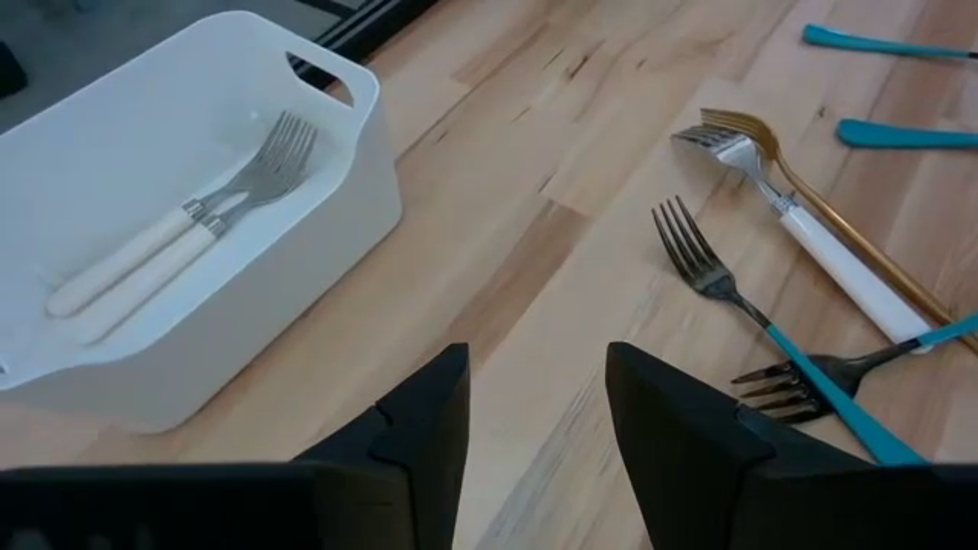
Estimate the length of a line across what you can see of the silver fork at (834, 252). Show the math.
Real size: about 15.3 cm
Edge pixels: (699, 126), (921, 333)
Size in the image = sqrt((921 - 699)^2 + (333 - 126)^2) = 304 px
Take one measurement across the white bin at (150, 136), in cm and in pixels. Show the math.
Real size: about 15.8 cm
Edge pixels: (96, 81), (254, 353)
Size in the image = sqrt((254 - 96)^2 + (353 - 81)^2) = 315 px
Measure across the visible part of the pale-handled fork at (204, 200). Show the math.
Real size: about 16.2 cm
Edge pixels: (59, 315), (293, 131)
Size in the image = sqrt((293 - 59)^2 + (315 - 131)^2) = 298 px
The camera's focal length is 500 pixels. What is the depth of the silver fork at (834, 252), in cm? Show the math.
Depth = focal length * real size / size in the image = 500 * 15.3 / 304 = 25.2 cm
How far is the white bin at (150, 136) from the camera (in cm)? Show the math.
Depth = focal length * real size / size in the image = 500 * 15.8 / 315 = 25.1 cm
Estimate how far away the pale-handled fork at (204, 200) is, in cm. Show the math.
Depth = focal length * real size / size in the image = 500 * 16.2 / 298 = 27.2 cm
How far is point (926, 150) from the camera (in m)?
0.279
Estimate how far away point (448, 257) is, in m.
0.270
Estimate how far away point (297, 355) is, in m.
0.247
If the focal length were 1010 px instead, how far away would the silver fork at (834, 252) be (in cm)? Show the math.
Depth = focal length * real size / size in the image = 1010 * 15.3 / 304 = 50.8 cm
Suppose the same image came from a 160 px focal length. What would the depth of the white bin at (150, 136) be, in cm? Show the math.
Depth = focal length * real size / size in the image = 160 * 15.8 / 315 = 8.0 cm
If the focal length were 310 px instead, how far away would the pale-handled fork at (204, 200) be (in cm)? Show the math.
Depth = focal length * real size / size in the image = 310 * 16.2 / 298 = 16.9 cm
